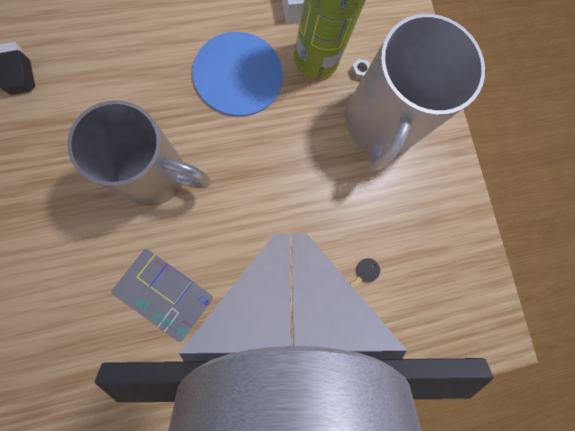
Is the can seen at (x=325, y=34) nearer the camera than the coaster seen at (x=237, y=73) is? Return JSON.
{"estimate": true}
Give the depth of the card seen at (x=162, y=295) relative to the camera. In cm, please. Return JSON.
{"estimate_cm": 32.1}
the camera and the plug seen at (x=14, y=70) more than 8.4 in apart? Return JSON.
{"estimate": true}
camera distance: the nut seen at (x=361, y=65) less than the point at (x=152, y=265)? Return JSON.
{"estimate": false}
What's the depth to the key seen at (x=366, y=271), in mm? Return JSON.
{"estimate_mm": 342}
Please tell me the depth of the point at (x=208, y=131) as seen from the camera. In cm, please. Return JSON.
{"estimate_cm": 35.0}
